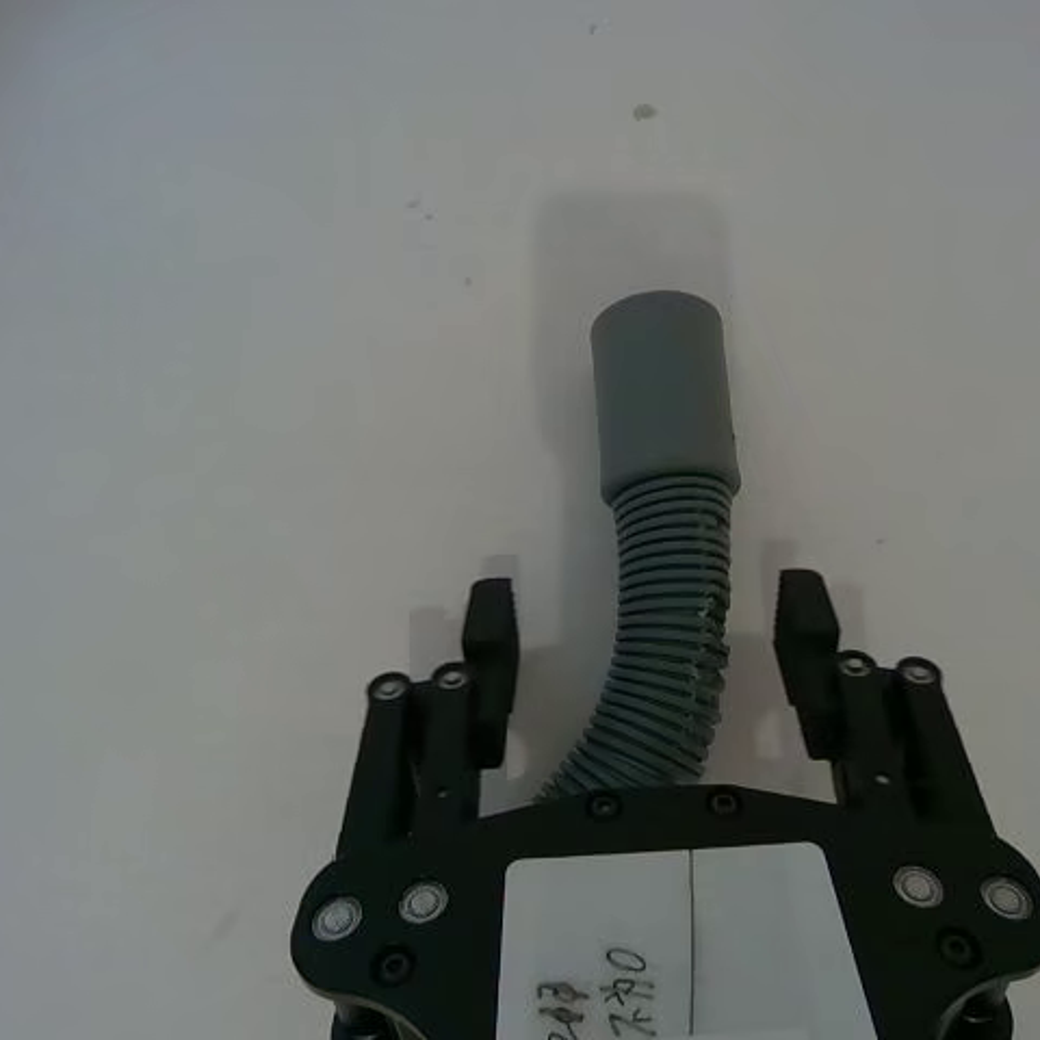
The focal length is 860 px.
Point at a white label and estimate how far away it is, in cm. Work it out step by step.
Position in the image: (687, 921)
Edges: (503, 941), (848, 941)
Span in the image = 848 − 503 = 345 px
True span ≈ 4.0 cm
Depth = focal length × true span / span in the image = 860 × 4.0 / 345 = 10.0 cm
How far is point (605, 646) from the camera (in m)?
0.173
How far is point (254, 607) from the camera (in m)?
0.171
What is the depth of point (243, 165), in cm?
19.4
